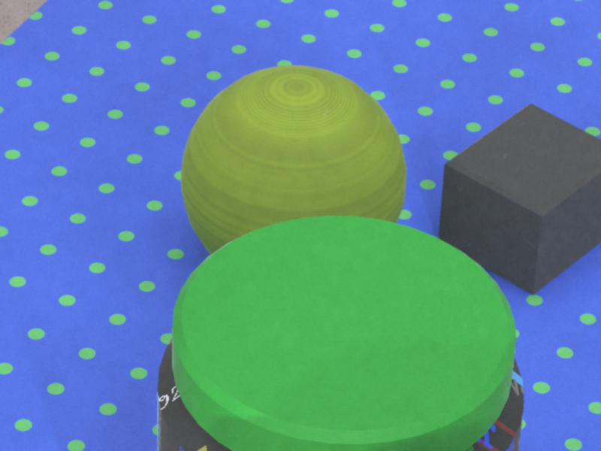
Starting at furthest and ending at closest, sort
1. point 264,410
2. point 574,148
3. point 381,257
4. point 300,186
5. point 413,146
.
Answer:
point 413,146 → point 574,148 → point 300,186 → point 381,257 → point 264,410

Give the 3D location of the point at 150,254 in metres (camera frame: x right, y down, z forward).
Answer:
(-0.046, 0.009, 0.813)

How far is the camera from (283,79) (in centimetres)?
77.3

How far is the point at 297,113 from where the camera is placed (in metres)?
0.762

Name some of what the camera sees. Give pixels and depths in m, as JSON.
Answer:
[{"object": "block", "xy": [524, 198], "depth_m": 0.787}]

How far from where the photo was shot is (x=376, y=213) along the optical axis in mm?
770

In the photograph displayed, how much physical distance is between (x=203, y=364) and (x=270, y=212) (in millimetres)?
187

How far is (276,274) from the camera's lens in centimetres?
60.0

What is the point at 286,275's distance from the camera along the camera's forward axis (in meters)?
0.600

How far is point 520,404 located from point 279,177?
177mm

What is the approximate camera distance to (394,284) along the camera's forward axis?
59.9 cm

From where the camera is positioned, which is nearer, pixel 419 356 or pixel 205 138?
pixel 419 356

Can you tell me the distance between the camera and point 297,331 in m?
0.586

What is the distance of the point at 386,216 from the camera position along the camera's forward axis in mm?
774

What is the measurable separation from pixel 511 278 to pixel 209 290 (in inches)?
8.90

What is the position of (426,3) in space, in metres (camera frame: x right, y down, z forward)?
(0.043, -0.077, 0.923)

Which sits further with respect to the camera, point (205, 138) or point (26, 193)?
point (26, 193)

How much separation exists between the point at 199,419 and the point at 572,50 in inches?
14.12
